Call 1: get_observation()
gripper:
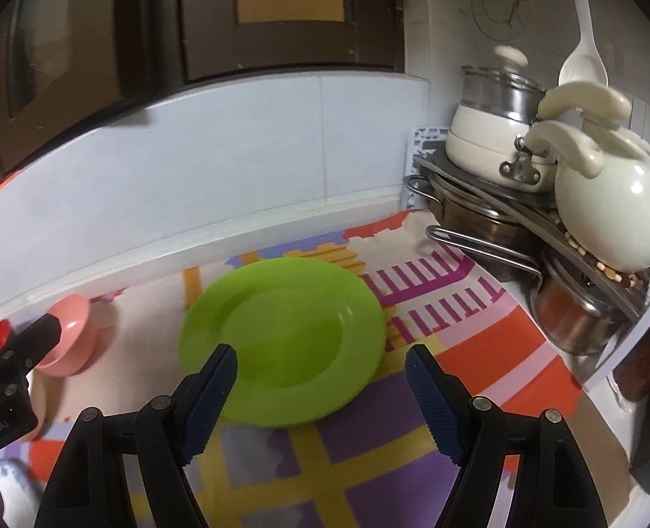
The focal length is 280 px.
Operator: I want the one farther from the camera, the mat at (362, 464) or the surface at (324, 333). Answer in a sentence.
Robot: Looking at the mat at (362, 464) and the surface at (324, 333), the one further back is the surface at (324, 333).
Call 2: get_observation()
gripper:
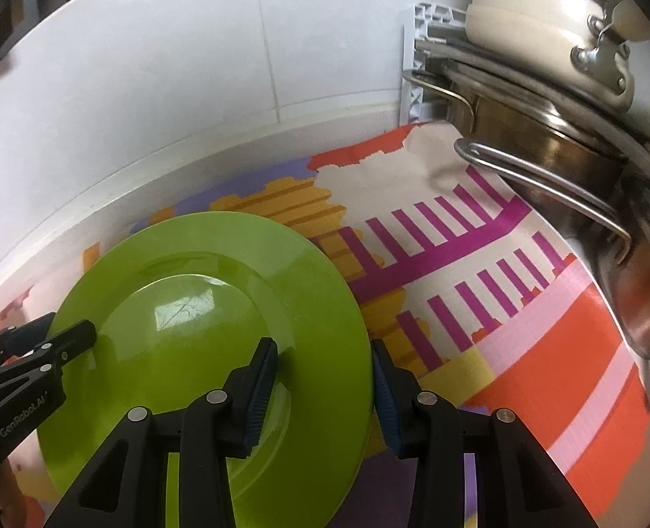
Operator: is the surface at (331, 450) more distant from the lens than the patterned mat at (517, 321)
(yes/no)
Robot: no
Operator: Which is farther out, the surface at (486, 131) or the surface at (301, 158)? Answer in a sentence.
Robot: Looking at the surface at (486, 131) and the surface at (301, 158), the one further back is the surface at (301, 158).
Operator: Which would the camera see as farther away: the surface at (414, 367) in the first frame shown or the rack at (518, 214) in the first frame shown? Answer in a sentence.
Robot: Between the surface at (414, 367) in the first frame shown and the rack at (518, 214) in the first frame shown, the one lying at greater depth is the rack at (518, 214) in the first frame shown.
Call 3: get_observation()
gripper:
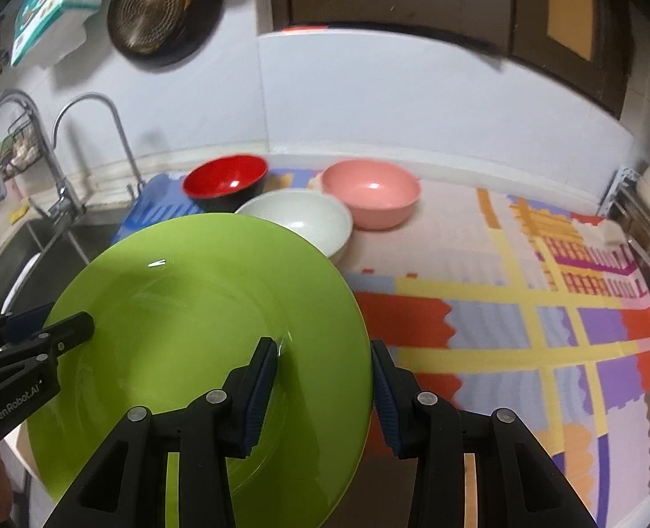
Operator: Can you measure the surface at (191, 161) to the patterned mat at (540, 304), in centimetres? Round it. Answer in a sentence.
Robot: The surface at (191, 161) and the patterned mat at (540, 304) are 59 cm apart.
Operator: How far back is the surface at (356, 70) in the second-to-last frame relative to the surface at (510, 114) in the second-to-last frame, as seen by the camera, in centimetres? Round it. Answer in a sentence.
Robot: Subtracting the depth of the surface at (510, 114) in the second-to-last frame from that of the surface at (356, 70) in the second-to-last frame gives 8 cm.
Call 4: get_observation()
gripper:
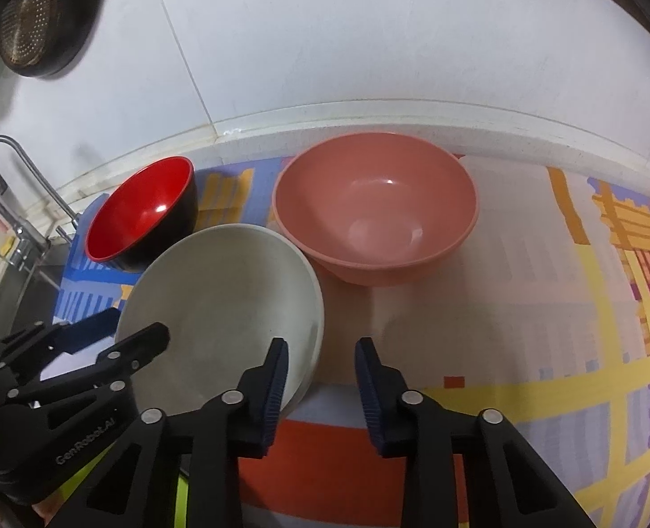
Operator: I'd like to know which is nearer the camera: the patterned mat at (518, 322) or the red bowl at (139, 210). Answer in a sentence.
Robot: Comparing how far the patterned mat at (518, 322) and the red bowl at (139, 210) are from the camera, the nearer is the patterned mat.
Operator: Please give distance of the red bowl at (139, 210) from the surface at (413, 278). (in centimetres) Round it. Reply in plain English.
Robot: Straight-line distance, the red bowl at (139, 210) to the surface at (413, 278): 26 cm.
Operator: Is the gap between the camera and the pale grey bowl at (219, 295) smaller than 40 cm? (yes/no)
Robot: yes
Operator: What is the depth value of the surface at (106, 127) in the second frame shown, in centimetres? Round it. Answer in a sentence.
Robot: The surface at (106, 127) in the second frame shown has a depth from the camera of 16 cm.
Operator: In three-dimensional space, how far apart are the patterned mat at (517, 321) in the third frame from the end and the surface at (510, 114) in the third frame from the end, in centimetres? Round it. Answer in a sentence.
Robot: A string stretched from the patterned mat at (517, 321) in the third frame from the end to the surface at (510, 114) in the third frame from the end would measure 15 cm.
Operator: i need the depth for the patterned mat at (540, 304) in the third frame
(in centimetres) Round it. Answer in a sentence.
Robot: From where the picture was taken, the patterned mat at (540, 304) in the third frame is about 26 cm away.
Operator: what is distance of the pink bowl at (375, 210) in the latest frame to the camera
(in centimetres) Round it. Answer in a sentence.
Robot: The image puts the pink bowl at (375, 210) in the latest frame at a depth of 20 cm.
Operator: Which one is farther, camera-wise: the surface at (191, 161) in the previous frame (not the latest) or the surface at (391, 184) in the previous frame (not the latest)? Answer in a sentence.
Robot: Ranking the surface at (191, 161) in the previous frame (not the latest) and the surface at (391, 184) in the previous frame (not the latest) by depth, the farther comes out as the surface at (191, 161) in the previous frame (not the latest).
